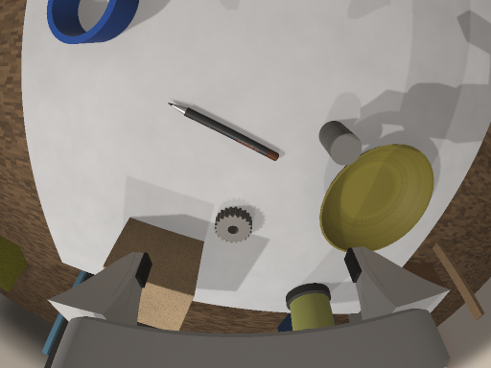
How far do the arm's fingertips sit from the roll of tape at (103, 31)?
(a) 0.233 meters (b) 0.137 meters
a
In the image seen by the wrist camera, must the arm shift upward or downward to aim at the pen at (226, 131)?
(a) down (b) up
b
In the left-right direction, how far is the cylinder at (339, 143) from the fingers?
(a) right 0.093 meters (b) left 0.093 meters
a
My camera shows the cylinder at (339, 143); should I move up or down in this frame to point straight at it?
(a) down (b) up
b
Along the approach vector, what's the offset from the TCP to the bowl at (377, 197)?
(a) 0.169 meters (b) 0.120 meters (c) 0.238 meters (d) 0.085 meters
a
What lateral offset do the fingertips have to make up to be aligned with the bowl at (377, 197)?
(a) right 0.188 meters (b) left 0.188 meters
a
